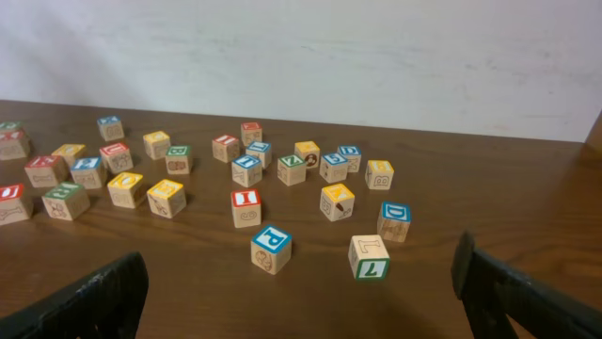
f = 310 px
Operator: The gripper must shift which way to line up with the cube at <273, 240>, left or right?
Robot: Left
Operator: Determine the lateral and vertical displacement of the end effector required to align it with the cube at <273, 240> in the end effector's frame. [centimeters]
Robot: Left 2.5 centimeters and down 11.3 centimeters
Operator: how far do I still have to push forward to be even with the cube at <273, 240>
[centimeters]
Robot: 16.6 centimeters
